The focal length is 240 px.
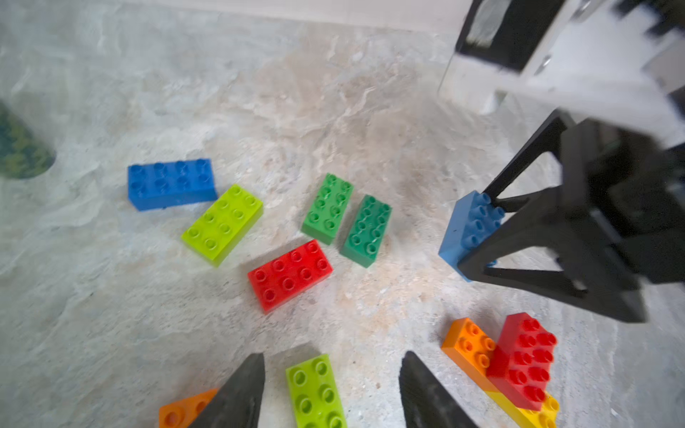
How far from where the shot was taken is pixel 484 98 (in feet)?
0.41

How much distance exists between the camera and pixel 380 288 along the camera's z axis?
0.731 ft

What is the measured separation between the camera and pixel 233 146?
256 mm

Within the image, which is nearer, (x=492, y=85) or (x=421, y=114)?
(x=492, y=85)

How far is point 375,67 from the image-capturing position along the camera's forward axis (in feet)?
1.29

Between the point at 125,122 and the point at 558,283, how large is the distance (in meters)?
0.37

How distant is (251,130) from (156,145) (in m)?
0.09

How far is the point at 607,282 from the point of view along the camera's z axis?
102 millimetres

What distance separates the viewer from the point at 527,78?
110mm

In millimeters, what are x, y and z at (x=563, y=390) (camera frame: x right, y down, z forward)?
(216, 145, 223)

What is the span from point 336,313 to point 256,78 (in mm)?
290

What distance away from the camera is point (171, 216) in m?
0.21

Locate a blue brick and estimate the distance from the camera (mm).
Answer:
(170, 183), 200 mm

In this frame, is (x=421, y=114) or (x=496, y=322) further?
(x=421, y=114)

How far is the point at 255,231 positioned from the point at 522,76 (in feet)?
0.67

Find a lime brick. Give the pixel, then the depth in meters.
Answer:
(222, 222), 0.195 meters

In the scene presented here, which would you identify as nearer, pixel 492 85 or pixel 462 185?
pixel 492 85

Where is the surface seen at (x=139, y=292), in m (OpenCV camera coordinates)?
(-0.143, 0.047, 0.177)

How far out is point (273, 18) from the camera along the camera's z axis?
1.279ft
